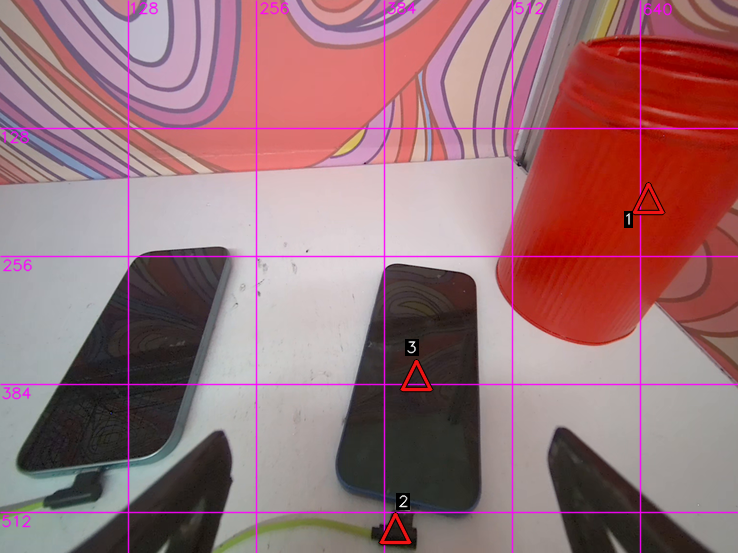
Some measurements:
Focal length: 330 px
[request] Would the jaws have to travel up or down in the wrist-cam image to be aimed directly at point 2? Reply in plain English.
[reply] Should be down.
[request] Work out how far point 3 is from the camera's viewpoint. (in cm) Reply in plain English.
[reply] 19.4 centimeters, roughly.
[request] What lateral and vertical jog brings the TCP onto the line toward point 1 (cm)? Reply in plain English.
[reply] Slide 12.6 centimeters to the right and 4.2 centimeters up.
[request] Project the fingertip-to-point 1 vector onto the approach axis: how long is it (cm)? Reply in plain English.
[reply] About 9.5 centimeters.
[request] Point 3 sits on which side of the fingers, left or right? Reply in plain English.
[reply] Pretty sure it's right.
